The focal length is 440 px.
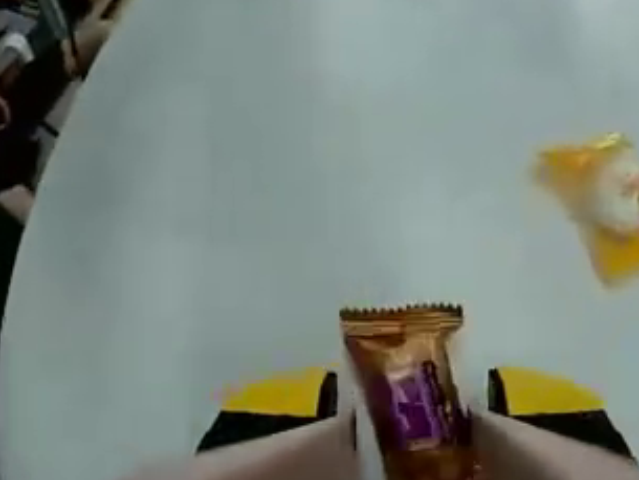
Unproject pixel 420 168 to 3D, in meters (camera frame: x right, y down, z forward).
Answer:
(0.047, -0.033, 0.202)

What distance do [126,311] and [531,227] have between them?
18.5 cm

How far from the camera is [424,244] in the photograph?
0.592 feet

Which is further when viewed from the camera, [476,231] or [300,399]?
[476,231]

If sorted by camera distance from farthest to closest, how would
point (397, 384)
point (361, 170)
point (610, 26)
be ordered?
point (610, 26) > point (361, 170) > point (397, 384)

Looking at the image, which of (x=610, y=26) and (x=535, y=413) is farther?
(x=610, y=26)

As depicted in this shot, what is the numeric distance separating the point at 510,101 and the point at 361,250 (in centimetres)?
11.9

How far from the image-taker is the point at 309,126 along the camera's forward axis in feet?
0.76

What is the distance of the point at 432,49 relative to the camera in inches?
9.89

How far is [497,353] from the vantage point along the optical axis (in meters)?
0.15

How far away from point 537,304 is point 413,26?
0.21 metres

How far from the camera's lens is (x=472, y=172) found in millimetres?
194

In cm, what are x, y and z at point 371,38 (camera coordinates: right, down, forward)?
(3.1, -13.1, 26.9)

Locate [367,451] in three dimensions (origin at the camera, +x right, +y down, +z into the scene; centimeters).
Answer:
(1.3, 7.4, 14.2)

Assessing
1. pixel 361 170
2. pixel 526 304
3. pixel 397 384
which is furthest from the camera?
pixel 361 170

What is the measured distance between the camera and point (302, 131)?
0.23 m

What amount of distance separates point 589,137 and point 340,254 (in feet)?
0.45

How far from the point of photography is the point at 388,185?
20.0 cm

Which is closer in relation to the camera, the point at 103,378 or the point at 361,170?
the point at 103,378

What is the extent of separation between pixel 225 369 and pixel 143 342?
0.139 feet

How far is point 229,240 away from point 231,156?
5.3cm

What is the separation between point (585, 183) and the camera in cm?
16.5

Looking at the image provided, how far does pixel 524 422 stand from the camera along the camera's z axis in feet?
0.26
